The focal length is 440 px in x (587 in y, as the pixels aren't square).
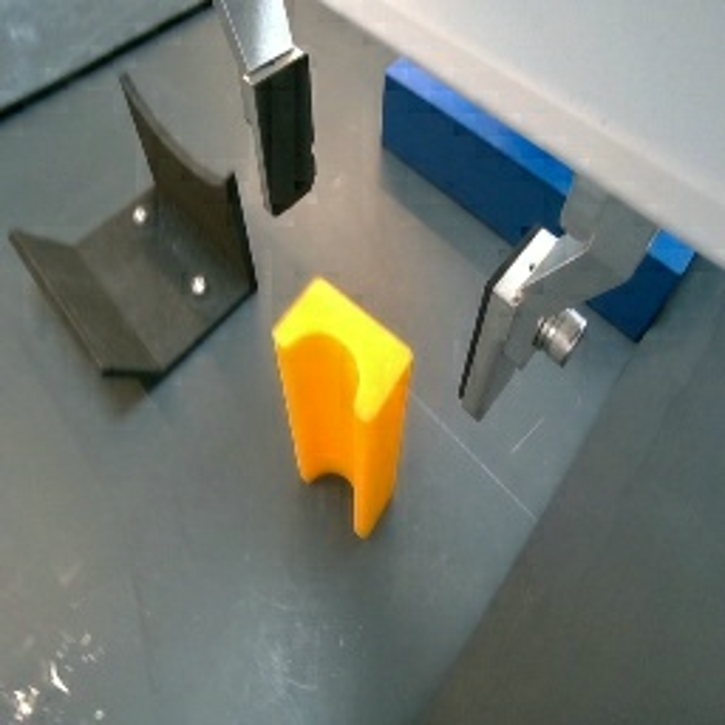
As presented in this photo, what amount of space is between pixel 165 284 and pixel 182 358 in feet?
0.159

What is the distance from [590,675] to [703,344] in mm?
167

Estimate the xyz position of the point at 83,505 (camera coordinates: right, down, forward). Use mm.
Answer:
(-151, 60, 245)

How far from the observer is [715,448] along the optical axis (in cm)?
19.8

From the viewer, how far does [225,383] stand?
0.278 m

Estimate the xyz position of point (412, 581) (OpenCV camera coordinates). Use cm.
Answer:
(3.0, 8.5, 22.7)

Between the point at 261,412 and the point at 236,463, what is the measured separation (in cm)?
2.8

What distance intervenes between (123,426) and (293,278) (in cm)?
13.1

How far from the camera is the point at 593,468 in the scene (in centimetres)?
23.3

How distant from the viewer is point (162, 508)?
0.244 metres

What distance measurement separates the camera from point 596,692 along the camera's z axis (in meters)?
0.159

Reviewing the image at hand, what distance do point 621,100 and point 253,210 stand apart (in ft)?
1.023

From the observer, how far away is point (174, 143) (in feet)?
0.951

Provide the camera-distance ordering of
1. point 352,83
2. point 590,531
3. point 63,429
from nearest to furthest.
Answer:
point 590,531
point 63,429
point 352,83

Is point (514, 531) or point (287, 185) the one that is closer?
point (287, 185)

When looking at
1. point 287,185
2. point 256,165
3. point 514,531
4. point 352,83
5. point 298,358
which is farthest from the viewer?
point 352,83

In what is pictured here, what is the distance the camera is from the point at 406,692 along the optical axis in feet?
0.675

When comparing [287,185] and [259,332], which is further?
[259,332]

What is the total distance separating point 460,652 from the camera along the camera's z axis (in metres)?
0.213

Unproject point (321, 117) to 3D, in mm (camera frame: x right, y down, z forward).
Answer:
(-30, -166, 398)

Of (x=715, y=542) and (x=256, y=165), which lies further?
(x=256, y=165)

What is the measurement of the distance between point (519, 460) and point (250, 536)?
155 mm

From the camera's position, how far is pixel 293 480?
0.823ft
